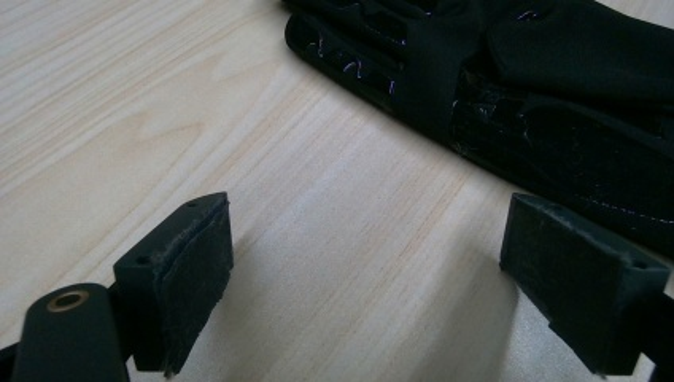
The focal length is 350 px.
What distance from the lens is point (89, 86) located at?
0.138 m

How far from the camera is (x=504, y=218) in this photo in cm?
11.3

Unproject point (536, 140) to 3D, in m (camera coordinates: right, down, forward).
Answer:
(0.067, -0.017, 0.116)

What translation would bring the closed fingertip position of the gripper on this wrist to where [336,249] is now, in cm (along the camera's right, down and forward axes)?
(-1.0, 1.1, -0.5)

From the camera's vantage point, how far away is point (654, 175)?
10.8cm

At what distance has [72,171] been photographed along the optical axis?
0.395 ft

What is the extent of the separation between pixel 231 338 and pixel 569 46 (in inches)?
6.12

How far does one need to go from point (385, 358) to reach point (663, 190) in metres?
0.100

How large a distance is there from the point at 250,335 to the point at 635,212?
0.378 ft

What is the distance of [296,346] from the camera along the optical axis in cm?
9.6

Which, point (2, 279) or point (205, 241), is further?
point (2, 279)

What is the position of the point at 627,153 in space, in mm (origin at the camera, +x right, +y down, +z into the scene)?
(94, -12, 111)

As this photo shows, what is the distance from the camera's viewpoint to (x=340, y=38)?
140mm

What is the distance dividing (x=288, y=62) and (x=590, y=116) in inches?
4.49

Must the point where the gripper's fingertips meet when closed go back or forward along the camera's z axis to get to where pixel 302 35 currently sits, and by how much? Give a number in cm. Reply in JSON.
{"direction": "forward", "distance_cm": 2.9}

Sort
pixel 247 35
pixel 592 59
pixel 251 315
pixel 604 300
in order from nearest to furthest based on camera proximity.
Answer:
1. pixel 604 300
2. pixel 251 315
3. pixel 592 59
4. pixel 247 35

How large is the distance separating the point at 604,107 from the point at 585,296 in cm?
8.7

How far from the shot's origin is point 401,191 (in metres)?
0.117

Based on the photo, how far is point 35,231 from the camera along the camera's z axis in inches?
4.34

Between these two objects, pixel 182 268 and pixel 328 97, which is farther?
pixel 328 97

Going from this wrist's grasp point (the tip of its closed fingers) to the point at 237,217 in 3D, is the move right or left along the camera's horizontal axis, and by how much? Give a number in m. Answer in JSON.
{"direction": "left", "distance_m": 0.042}

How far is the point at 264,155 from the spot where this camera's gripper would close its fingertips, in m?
0.042

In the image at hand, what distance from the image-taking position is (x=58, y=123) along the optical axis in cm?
13.0

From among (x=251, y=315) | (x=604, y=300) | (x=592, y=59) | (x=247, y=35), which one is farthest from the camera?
(x=247, y=35)

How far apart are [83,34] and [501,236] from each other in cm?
19.0

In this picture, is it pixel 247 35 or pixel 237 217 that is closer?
pixel 237 217

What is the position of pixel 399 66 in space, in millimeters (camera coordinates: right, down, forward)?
(24, -48, 131)
